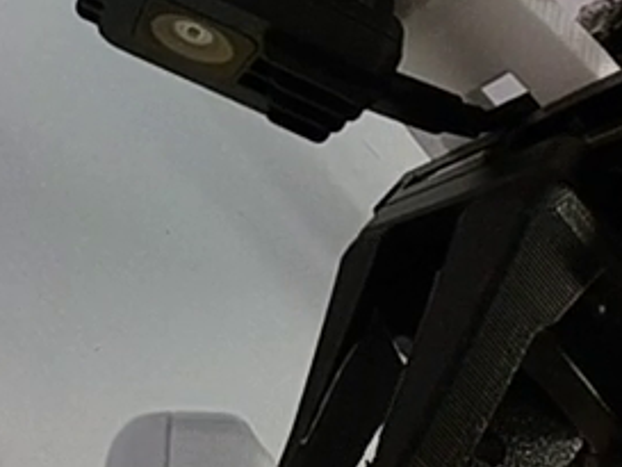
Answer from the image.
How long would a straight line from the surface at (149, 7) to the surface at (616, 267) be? Around 0.09 m, point to point.
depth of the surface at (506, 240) Roughly 0.11 m.
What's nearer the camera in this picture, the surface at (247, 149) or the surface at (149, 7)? The surface at (149, 7), it seems.
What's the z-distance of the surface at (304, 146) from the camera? The camera is 0.58 m from the surface at (304, 146).
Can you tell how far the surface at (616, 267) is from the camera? Somewhere near 0.11 m.
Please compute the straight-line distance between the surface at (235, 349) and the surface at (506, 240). It's about 0.32 m.
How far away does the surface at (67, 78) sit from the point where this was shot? Depth: 0.42 m.
